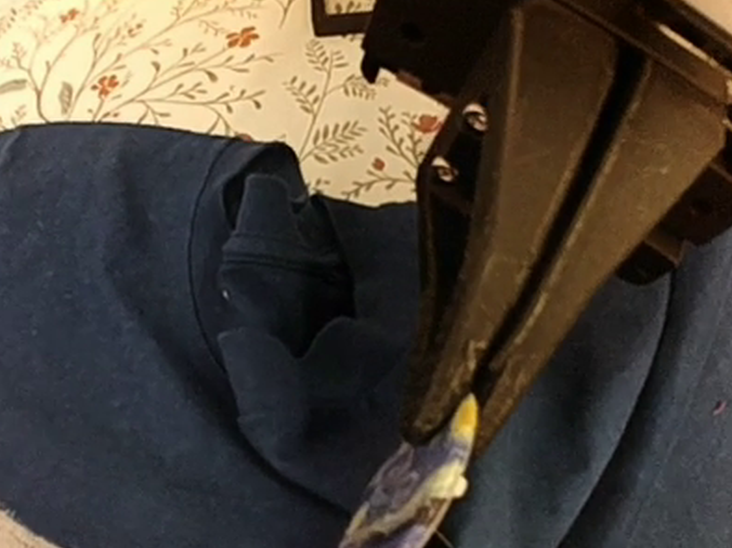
The brooch at (402, 509) and point (58, 342): which is further from the camera? -> point (58, 342)
At what distance from the camera does point (229, 439) appear? -> roughly 7.4 inches
i need the depth for point (313, 456) -> roughly 7.0 inches
Can you tell how far point (430, 19) is from the camera? -> roughly 5.0 inches
How far back from the lens is point (121, 340)? -> roughly 8.2 inches
Point (597, 175) or point (456, 201), which one's closer? -> point (597, 175)
